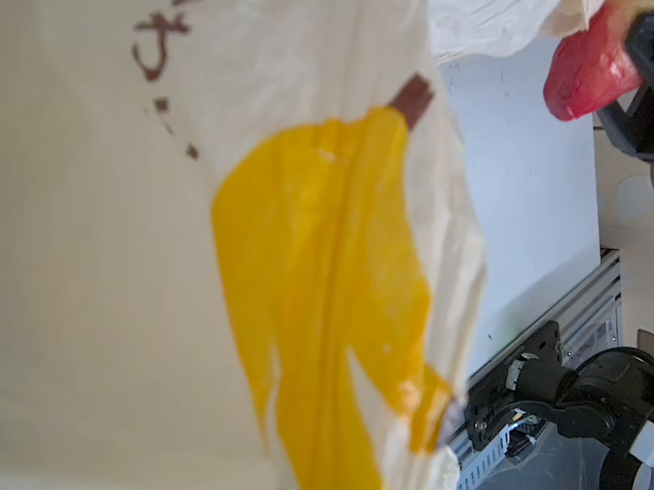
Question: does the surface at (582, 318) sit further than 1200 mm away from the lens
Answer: No

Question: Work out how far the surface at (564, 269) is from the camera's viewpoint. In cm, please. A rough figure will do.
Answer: Around 56 cm

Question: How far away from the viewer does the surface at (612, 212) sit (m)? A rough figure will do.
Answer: Around 0.65 m

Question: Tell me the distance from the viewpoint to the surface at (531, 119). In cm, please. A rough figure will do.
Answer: Around 49 cm

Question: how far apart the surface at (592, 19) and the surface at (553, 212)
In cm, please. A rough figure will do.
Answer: Around 35 cm

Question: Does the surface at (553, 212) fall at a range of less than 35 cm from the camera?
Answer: No

